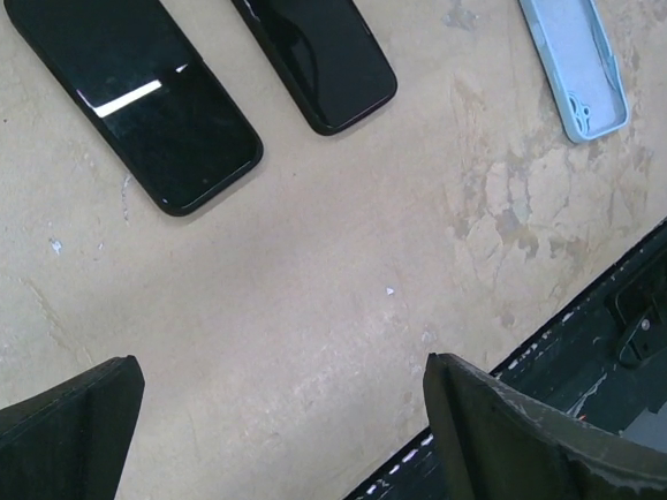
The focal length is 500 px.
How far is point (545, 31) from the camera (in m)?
0.411
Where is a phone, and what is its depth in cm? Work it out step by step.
Location: (111, 45)
Opposite edges: (87, 116), (186, 38)
Span in the image = sqrt((186 - 87)**2 + (116 - 38)**2) = 126 px
Real span ~ 7.6 cm
Distance from the camera = focal length * real span / span in the image = 500 * 7.6 / 126 = 30.2 cm
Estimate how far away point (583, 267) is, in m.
0.420
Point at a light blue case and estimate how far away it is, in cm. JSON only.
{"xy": [573, 45], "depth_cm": 43.2}
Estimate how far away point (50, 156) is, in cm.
27.1
